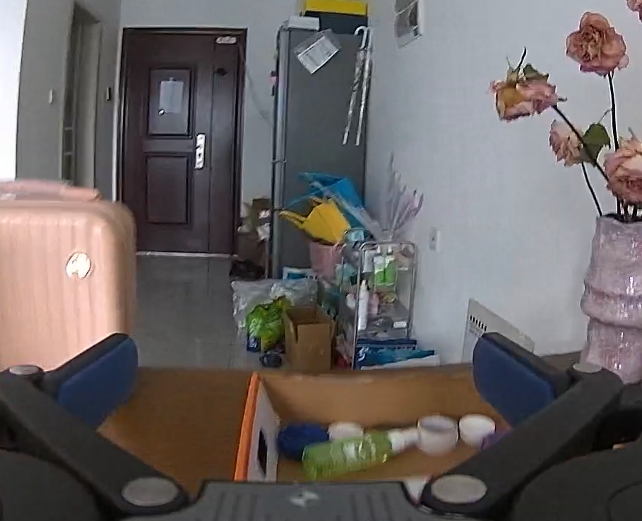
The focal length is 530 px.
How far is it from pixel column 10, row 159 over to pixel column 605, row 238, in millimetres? 2697 millimetres.
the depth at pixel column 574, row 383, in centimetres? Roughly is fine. 10 centimetres.
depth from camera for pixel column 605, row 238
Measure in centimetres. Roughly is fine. 66 centimetres.
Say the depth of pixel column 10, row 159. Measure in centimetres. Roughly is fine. 239 centimetres.
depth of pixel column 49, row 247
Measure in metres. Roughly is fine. 0.52 metres.
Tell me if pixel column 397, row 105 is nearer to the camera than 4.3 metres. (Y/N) Y.
